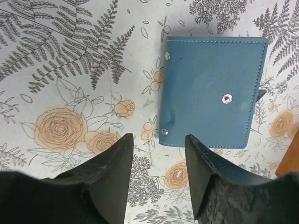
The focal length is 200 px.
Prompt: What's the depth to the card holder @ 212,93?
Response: 17.9 centimetres

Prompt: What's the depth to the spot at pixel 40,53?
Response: 15.0 centimetres

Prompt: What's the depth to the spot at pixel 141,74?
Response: 18.2 centimetres

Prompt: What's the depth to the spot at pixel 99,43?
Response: 16.1 centimetres

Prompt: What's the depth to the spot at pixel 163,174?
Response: 23.6 centimetres

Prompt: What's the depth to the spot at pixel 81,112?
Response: 17.6 centimetres

